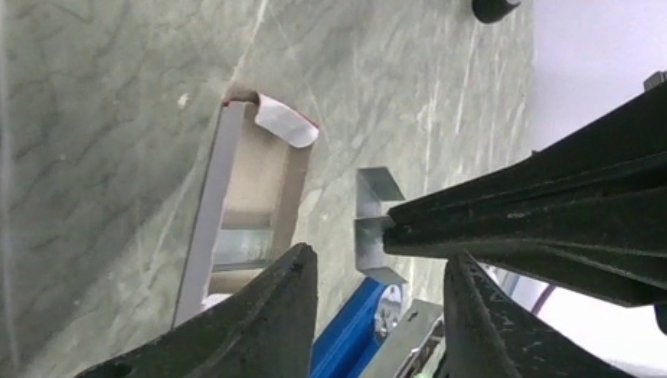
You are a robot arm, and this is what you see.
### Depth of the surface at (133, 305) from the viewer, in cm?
Somewhere near 16.5 cm.

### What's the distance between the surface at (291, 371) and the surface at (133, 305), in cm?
Somewhere around 6.6 cm.

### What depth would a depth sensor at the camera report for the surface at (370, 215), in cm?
15.8 cm.

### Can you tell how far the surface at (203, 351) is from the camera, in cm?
8.6 cm, roughly.

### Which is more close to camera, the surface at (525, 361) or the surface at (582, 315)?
The surface at (525, 361) is closer to the camera.

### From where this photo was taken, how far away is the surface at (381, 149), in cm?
Its depth is about 27.9 cm.

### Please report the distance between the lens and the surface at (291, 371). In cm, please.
11.5 cm, roughly.

